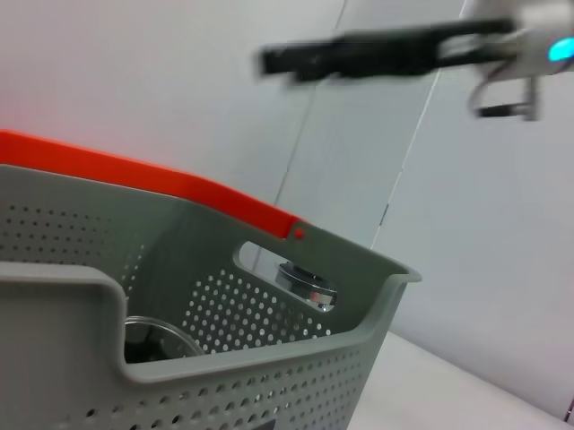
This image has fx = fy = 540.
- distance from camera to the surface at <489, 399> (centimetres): 79
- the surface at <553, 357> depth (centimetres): 84
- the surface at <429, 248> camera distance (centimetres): 96
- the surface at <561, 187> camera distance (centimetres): 85
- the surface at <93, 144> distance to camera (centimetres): 45
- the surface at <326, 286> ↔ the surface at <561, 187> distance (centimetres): 47
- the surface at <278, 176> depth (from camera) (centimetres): 68
